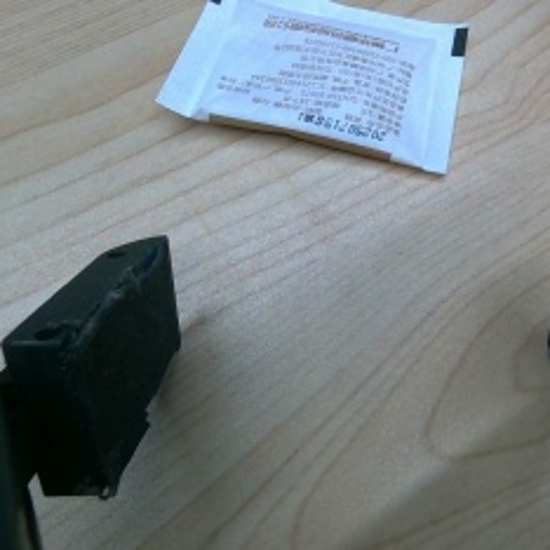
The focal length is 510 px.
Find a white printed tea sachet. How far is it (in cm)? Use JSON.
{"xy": [316, 76], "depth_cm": 12.7}
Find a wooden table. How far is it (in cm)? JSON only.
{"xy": [10, 142], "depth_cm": 11.8}
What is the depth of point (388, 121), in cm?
12.1
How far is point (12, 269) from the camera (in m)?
0.104
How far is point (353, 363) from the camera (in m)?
0.097
